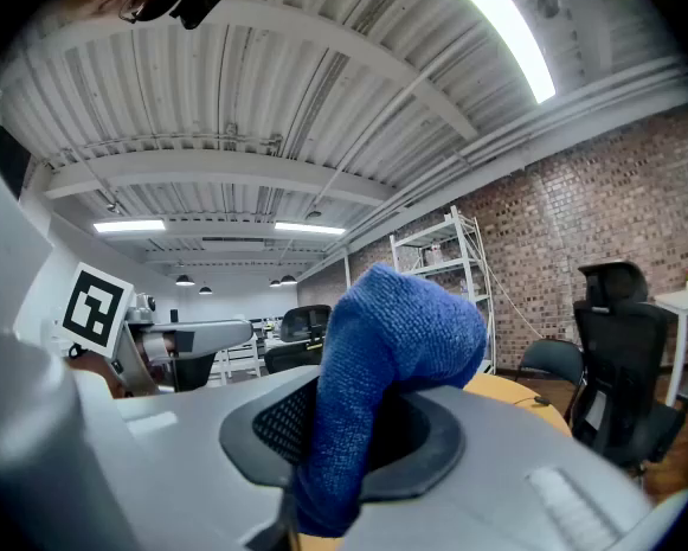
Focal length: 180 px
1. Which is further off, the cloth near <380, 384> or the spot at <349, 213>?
spot at <349, 213>
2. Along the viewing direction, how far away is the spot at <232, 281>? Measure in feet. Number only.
15.1
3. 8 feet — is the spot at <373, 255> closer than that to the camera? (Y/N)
N.
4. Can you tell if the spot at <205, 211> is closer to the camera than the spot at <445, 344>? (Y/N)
N.
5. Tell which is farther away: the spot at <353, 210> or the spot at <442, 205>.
spot at <353, 210>
